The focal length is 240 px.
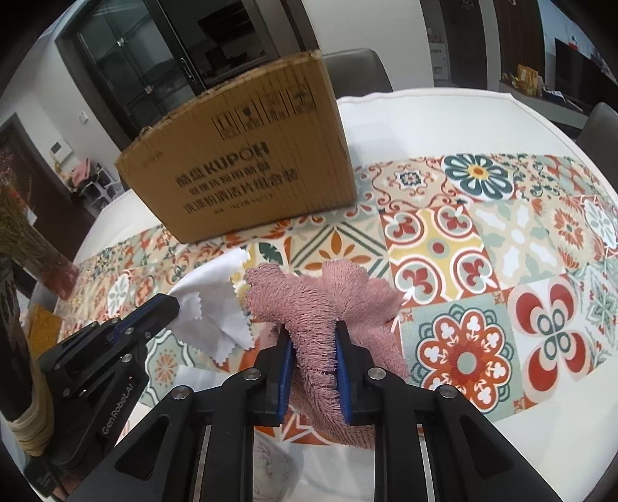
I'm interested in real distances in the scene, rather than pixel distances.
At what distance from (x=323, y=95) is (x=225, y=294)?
0.563 feet

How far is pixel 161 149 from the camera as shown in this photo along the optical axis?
16.7 centimetres

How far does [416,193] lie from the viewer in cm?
22.6

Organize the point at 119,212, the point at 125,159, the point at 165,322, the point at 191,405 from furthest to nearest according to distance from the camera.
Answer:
the point at 119,212 > the point at 125,159 > the point at 165,322 > the point at 191,405

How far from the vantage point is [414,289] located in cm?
17.4

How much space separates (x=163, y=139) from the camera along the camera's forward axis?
0.16m

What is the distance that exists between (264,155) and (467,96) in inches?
19.66

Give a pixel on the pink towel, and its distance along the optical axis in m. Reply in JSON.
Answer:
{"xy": [309, 309], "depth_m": 0.111}

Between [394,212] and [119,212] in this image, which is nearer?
[394,212]

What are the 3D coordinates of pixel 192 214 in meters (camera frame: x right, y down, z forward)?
(-0.136, -0.058, 0.240)

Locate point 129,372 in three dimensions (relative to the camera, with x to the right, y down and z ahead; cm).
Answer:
(-9.1, 5.3, 8.4)

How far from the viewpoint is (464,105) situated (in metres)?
0.32

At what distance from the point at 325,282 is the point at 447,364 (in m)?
0.10

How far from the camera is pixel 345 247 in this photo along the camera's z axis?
215mm

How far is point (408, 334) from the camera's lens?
6.19 inches

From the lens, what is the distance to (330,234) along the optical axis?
0.749 ft

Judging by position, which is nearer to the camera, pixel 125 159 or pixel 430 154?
pixel 125 159

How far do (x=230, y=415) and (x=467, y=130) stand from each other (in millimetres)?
426
